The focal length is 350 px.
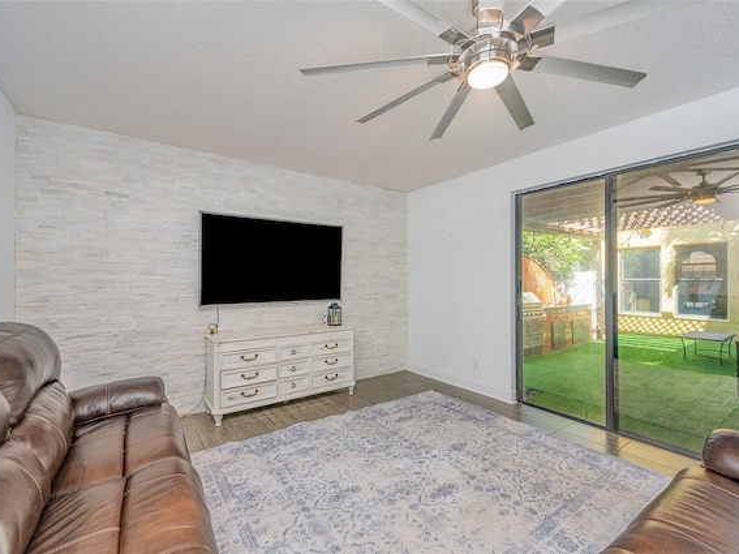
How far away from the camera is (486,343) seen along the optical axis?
3.89 metres

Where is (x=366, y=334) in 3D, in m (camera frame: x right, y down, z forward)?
(-0.04, 0.73, 4.51)

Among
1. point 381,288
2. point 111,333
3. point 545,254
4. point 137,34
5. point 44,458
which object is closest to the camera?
point 44,458

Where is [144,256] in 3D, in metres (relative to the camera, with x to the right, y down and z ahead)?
(-1.98, -0.18, 3.04)

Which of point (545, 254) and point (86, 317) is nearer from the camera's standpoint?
point (86, 317)

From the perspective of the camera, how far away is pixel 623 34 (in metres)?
1.81

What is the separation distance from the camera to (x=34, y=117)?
8.52ft

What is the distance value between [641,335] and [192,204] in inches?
158

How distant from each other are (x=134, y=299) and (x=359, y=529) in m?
2.57

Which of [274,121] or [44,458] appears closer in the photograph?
[44,458]

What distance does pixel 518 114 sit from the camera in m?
1.84

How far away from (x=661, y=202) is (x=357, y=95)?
243 cm

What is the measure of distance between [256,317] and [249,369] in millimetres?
626

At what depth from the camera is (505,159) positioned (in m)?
3.65

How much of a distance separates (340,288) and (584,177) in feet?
8.74

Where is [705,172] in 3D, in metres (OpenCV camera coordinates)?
(2.36, -0.73, 2.58)

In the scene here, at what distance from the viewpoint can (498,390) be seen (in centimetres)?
373

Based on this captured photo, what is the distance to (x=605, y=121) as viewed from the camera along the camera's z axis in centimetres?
280

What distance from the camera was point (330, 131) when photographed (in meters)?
2.88

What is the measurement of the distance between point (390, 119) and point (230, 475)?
271 cm

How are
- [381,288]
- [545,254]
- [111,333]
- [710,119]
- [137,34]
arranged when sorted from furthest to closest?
1. [381,288]
2. [545,254]
3. [111,333]
4. [710,119]
5. [137,34]

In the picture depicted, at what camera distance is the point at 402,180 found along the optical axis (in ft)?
14.2
